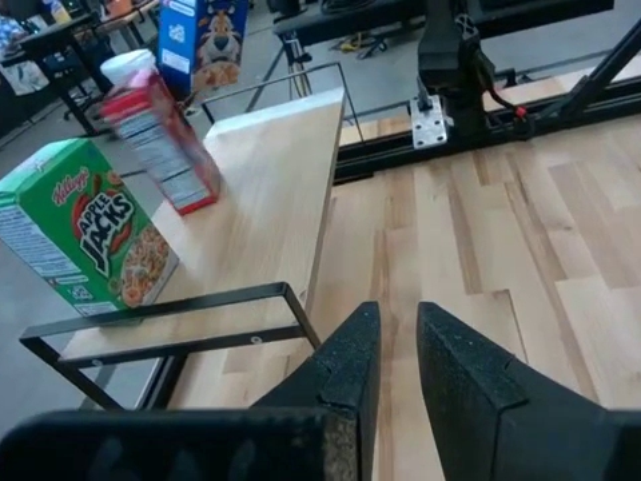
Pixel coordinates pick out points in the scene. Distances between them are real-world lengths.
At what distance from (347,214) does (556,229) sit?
271 mm

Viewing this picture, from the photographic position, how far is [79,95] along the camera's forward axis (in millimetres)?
4255

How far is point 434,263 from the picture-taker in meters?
0.480

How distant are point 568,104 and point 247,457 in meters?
0.666

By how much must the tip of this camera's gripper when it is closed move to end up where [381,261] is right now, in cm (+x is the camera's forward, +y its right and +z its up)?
(40.6, 5.4, -0.5)

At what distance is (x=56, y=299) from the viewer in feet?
7.817

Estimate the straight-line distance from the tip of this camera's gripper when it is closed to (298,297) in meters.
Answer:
0.195

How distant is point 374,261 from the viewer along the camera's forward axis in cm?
51.9

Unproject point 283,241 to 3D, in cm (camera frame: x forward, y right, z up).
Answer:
(35.5, -2.9, -0.1)

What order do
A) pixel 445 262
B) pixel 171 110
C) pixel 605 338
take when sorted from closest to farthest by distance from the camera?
1. pixel 605 338
2. pixel 171 110
3. pixel 445 262

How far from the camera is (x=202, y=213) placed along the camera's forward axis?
438mm

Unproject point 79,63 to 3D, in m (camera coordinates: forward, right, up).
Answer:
(3.873, -2.046, 1.511)

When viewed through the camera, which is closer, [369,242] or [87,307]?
[87,307]

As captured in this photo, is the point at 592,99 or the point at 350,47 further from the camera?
the point at 350,47

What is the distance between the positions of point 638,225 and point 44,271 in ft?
1.735

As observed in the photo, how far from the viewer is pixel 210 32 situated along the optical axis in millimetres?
402

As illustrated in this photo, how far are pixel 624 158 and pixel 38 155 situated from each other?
23.61 inches

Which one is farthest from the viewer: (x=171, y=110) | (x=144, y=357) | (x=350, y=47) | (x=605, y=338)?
(x=350, y=47)

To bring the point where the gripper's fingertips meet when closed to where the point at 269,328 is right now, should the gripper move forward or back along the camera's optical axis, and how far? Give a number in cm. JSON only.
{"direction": "forward", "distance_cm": 17.8}

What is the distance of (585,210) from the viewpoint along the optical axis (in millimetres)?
461

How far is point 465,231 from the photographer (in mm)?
502

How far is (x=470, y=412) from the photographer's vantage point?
0.066 m

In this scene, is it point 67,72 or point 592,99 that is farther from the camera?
point 67,72

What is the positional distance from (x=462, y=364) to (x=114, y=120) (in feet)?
1.251

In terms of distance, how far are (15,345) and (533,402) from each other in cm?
266.7

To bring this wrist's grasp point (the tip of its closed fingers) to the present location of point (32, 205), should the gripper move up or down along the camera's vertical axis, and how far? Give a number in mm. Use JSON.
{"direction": "up", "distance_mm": 41}

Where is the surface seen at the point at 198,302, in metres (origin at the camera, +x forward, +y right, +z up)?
(0.279, -0.076, -0.039)
